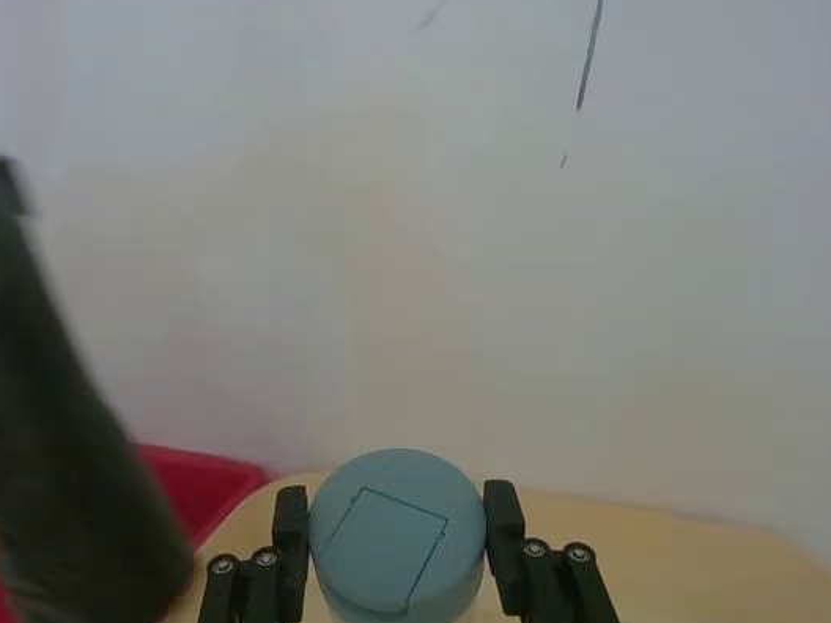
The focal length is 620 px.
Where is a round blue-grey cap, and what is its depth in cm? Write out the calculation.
Location: (394, 549)
Endpoints: (310, 541), (485, 541)
Span in pixels = 485 - 310 = 175 px
True span ~ 4.5 cm
Depth = focal length * true span / span in pixels = 620 * 4.5 / 175 = 15.9 cm
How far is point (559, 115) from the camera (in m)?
0.290
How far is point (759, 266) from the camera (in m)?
0.283
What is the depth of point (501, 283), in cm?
33.6
